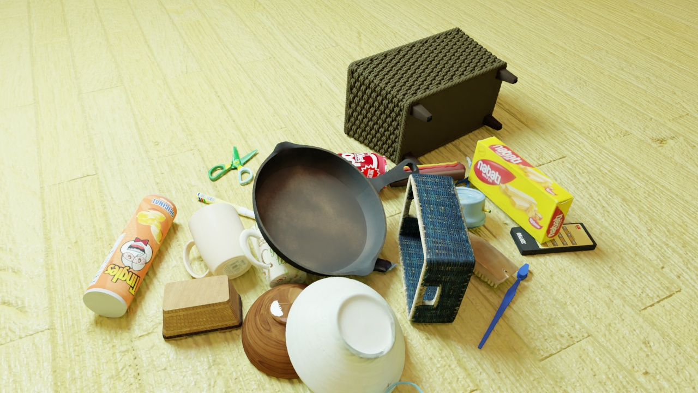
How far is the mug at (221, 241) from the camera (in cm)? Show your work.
Edges: (217, 202), (217, 275)
True size across the view ~ 11.6 cm
Apparent size = 275 - 202 = 73 px
Focal length ~ 500 px
Depth = focal length * true size / apparent size = 500 * 11.6 / 73 = 79.5 cm
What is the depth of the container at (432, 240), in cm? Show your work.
Edges: (426, 174), (445, 323)
True size across the view ~ 22.7 cm
Apparent size = sqrt((445 - 426)**2 + (323 - 174)**2) = 150 px
Depth = focal length * true size / apparent size = 500 * 22.7 / 150 = 75.7 cm
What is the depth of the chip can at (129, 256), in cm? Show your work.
Edges: (163, 196), (98, 314)
True size across the view ~ 21.4 cm
Apparent size = sqrt((163 - 98)**2 + (314 - 196)**2) = 135 px
Depth = focal length * true size / apparent size = 500 * 21.4 / 135 = 79.3 cm
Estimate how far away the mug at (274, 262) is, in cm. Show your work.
Edges: (244, 229), (299, 283)
True size across the view ~ 11.7 cm
Apparent size = sqrt((299 - 244)**2 + (283 - 229)**2) = 77 px
Depth = focal length * true size / apparent size = 500 * 11.7 / 77 = 76.0 cm
